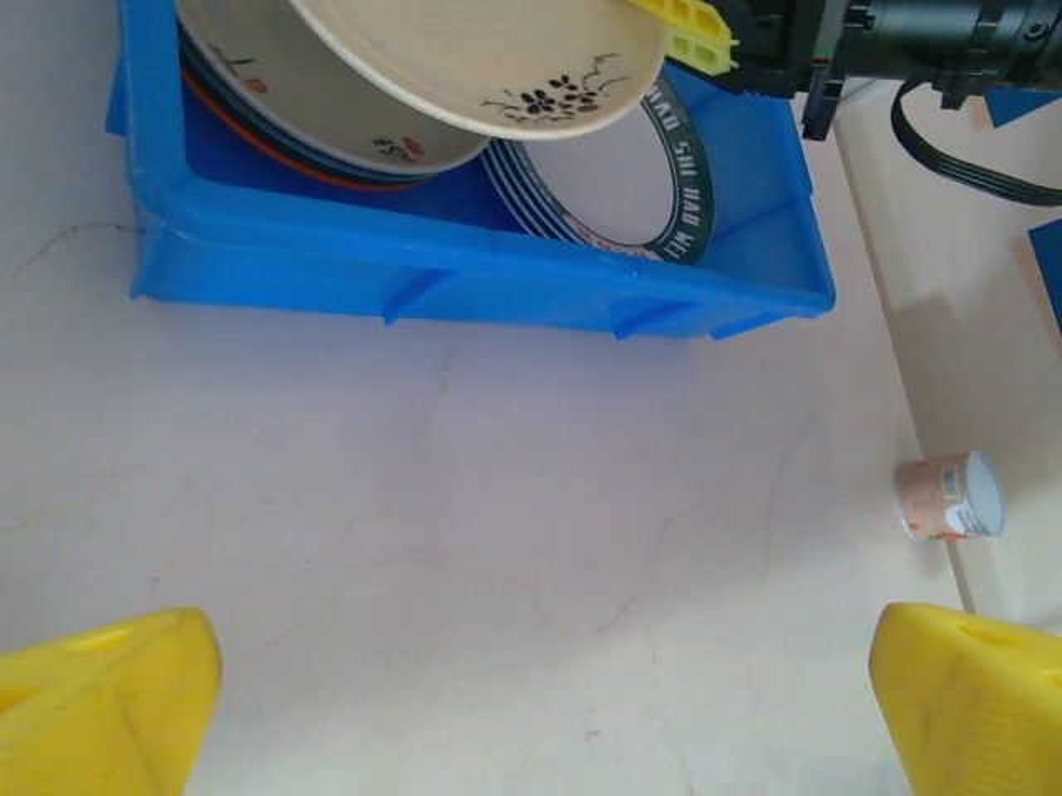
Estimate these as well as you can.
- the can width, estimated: 89 mm
